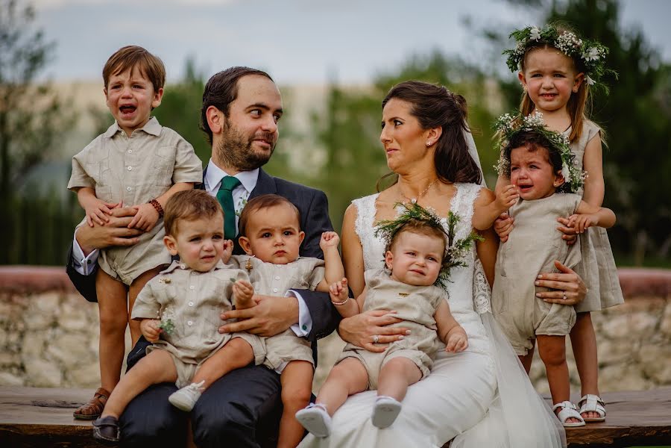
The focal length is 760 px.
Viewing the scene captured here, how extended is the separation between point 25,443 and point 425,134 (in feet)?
9.08

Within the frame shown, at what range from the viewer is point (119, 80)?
4.21 metres

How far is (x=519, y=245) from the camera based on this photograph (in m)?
4.26

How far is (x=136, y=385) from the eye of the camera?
142 inches

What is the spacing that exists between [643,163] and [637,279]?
775 centimetres

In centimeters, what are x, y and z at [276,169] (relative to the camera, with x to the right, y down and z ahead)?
(-213, -194, 2733)

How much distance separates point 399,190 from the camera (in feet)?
15.4

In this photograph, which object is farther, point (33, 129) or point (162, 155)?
point (33, 129)

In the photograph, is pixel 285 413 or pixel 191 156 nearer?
pixel 285 413

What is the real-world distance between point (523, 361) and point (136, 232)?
2347mm

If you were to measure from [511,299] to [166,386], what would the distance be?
6.27 ft

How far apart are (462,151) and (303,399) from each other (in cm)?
185

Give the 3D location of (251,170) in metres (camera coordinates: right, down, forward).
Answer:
(-0.51, -0.33, 4.68)

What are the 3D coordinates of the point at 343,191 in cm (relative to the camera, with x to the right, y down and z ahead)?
(29, -119, 2791)

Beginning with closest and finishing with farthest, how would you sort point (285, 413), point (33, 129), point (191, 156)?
point (285, 413), point (191, 156), point (33, 129)

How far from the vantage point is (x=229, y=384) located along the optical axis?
3627 mm

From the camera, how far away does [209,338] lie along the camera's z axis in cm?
379

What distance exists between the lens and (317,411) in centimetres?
334

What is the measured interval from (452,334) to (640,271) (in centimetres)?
535

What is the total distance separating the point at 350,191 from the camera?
90.7 ft

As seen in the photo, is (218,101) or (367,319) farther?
(218,101)

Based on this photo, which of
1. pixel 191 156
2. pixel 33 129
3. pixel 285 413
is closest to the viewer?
pixel 285 413

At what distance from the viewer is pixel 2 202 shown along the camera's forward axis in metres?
13.5
